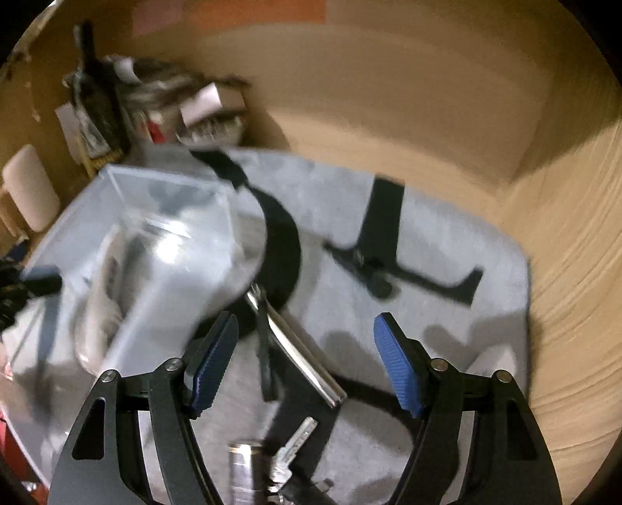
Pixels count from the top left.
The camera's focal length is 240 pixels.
The box at [167, 218] is how far from the camera? Reply in plain English.
The box at [167, 218] sits about 20.2 cm away.

Tell me the distance between the silver metal clip at [299, 350] and the box at [167, 218]. Reply in plain English.
17.0 cm or so.

Identify the one closer to the camera: the spot at pixel [272, 87] or the silver metal clip at [299, 350]. Reply in plain English.
The silver metal clip at [299, 350] is closer.

Given the spot at pixel [333, 331] and the spot at pixel [359, 236], return the one closer to the camera. Reply in plain English.
The spot at pixel [333, 331] sits closer.

What distance is the spot at pixel [353, 150] from the camera at? Reply in plain English.
It's roughly 32.6 cm from the lens.

Camera distance of the spot at pixel [112, 254]? Reply in plain English.
Somewhere near 16.6 cm.

Quick one: depth of the spot at pixel [312, 208]? Reply in plain English.
I'd say 24.8 cm.

From where this photo was taken, how far away is the spot at pixel [125, 292]? Reply in plain English.
17.2 cm or so.

